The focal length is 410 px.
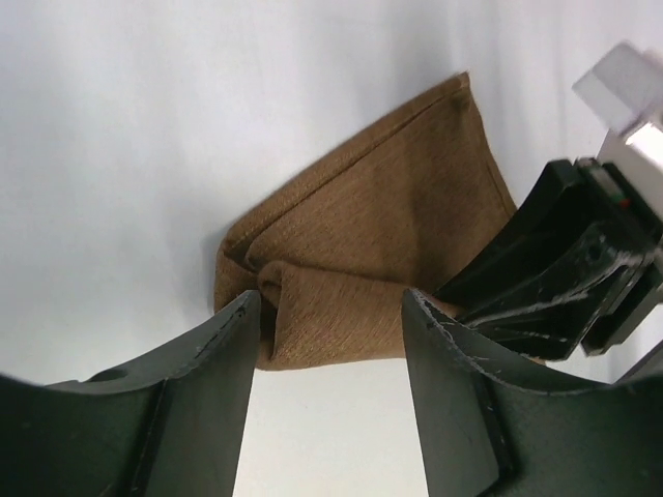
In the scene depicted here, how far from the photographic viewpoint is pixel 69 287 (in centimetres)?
16.2

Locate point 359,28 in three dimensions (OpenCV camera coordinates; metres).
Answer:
(0.017, -0.123, 0.232)

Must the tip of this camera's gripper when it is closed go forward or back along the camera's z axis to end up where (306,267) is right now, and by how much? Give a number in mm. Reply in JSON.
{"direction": "forward", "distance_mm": 58}

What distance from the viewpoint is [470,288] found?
0.238 metres

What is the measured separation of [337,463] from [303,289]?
118mm

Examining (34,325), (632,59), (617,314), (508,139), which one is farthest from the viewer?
(508,139)

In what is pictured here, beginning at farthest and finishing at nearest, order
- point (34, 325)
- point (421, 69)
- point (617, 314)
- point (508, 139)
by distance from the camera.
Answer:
point (508, 139), point (421, 69), point (617, 314), point (34, 325)

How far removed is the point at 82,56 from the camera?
0.522ft

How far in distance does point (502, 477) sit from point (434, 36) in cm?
26.7

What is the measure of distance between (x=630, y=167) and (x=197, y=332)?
0.673ft

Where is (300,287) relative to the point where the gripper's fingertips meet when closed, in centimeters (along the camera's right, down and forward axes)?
(-1.2, 0.2, 4.6)

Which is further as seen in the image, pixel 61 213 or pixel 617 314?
pixel 617 314

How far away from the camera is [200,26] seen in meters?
0.184

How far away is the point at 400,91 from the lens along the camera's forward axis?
25.3 cm

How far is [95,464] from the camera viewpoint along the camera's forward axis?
5.3 centimetres

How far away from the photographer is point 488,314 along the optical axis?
0.227 m

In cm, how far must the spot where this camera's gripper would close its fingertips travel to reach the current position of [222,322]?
4.7

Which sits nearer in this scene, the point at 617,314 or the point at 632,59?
the point at 632,59

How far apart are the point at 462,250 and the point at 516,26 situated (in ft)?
0.595

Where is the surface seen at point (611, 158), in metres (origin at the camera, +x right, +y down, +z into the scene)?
(0.139, -0.042, 0.199)

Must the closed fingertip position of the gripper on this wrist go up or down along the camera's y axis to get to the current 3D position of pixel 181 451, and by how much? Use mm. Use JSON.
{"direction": "down", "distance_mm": 20}

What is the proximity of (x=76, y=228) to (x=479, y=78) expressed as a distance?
0.271 m

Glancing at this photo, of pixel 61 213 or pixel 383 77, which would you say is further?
pixel 383 77

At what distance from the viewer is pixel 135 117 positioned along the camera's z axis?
17.1cm

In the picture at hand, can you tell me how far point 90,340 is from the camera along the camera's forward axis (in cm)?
16.7

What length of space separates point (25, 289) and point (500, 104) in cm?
31.6

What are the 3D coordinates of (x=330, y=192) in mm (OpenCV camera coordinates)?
(0, -30, 229)
